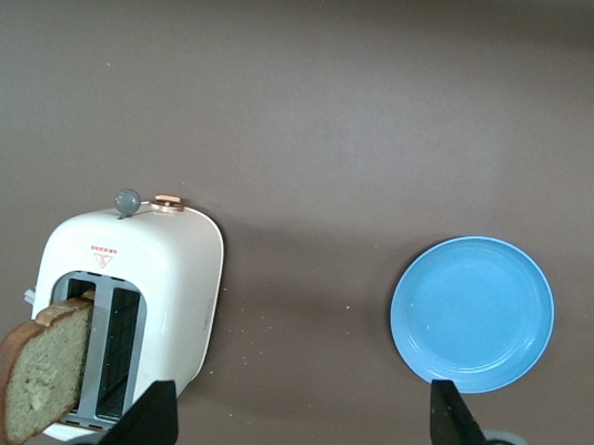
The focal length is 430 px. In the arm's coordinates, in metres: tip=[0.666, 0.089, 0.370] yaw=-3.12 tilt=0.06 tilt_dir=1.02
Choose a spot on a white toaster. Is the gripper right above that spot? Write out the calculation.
White toaster: at (149, 263)
Where the gripper would land: (333, 235)
Gap right in the picture ≈ -0.158 m
Gap up in the picture ≈ 0.002 m
Picture right, in the arm's axes = (cos(yaw), sin(yaw)) = (cos(-3.12), sin(-3.12)) = (-1.000, -0.022)
Picture up, in the arm's axes = (-sin(yaw), cos(yaw)) = (0.022, -1.000)
Move = gap right × picture right + gap up × picture up = -0.158 × (-1.000, -0.022) + 0.002 × (0.022, -1.000) = (0.158, 0.001) m
Target = tip + move = (0.666, 0.089) + (0.158, 0.001) = (0.824, 0.090) m
Length of the move = √(0.158² + 0.001²) = 0.158 m
Lined up (within 0.02 m)? 0.158 ≥ 0.02, so no
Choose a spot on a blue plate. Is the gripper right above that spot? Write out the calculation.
Blue plate: at (473, 302)
Where the gripper would land: (333, 235)
Gap right in the picture ≈ 0.174 m
Gap up in the picture ≈ -0.087 m
Picture right, in the arm's axes = (cos(yaw), sin(yaw)) = (cos(-3.12), sin(-3.12)) = (-1.000, -0.022)
Picture up, in the arm's axes = (-sin(yaw), cos(yaw)) = (0.022, -1.000)
Move = gap right × picture right + gap up × picture up = 0.174 × (-1.000, -0.022) + (-0.087) × (0.022, -1.000) = (-0.176, 0.083) m
Target = tip + move = (0.666, 0.089) + (-0.176, 0.083) = (0.490, 0.172) m
Length of the move = √((-0.176)² + 0.083²) = 0.195 m
Lined up (within 0.02 m)? 0.195 ≥ 0.02, so no
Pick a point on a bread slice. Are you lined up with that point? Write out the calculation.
Bread slice: at (36, 371)
Where the gripper would land: (333, 235)
Gap right in the picture ≈ -0.234 m
Gap up in the picture ≈ -0.074 m
Picture right, in the arm's axes = (cos(yaw), sin(yaw)) = (cos(-3.12), sin(-3.12)) = (-1.000, -0.022)
Picture up, in the arm's axes = (-sin(yaw), cos(yaw)) = (0.022, -1.000)
Move = gap right × picture right + gap up × picture up = -0.234 × (-1.000, -0.022) + (-0.074) × (0.022, -1.000) = (0.232, 0.079) m
Target = tip + move = (0.666, 0.089) + (0.232, 0.079) = (0.898, 0.168) m
Length of the move = √(0.232² + 0.079²) = 0.245 m
Lined up (within 0.02 m)? 0.245 ≥ 0.02, so no
